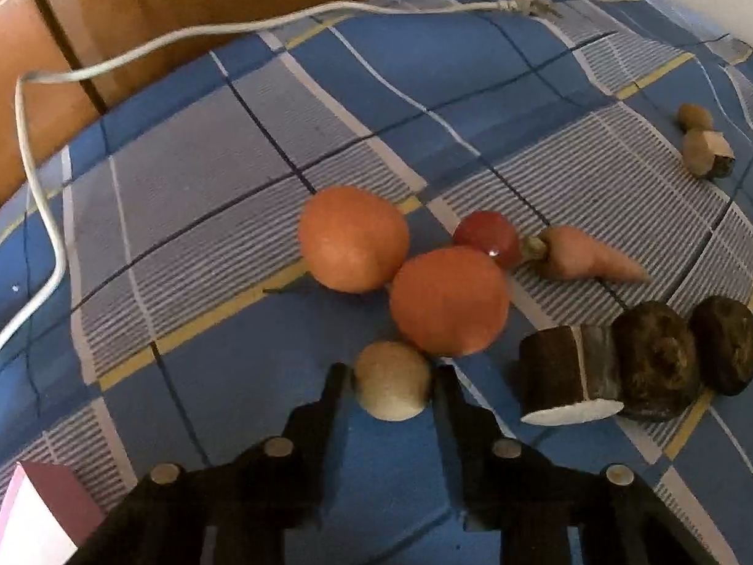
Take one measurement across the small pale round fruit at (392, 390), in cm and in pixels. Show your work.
Physical span ≈ 2.6 cm
Endpoints: (392, 340), (392, 421)
Apparent span = 421 - 340 = 81 px
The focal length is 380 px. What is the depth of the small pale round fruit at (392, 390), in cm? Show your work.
Depth = focal length · physical span / apparent span = 380 · 2.6 / 81 = 12.2 cm
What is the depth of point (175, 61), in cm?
22.6
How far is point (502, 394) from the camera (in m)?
0.13
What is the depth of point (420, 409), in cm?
11.5
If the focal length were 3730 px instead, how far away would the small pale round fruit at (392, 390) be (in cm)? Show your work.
Depth = focal length · physical span / apparent span = 3730 · 2.6 / 81 = 119.7 cm
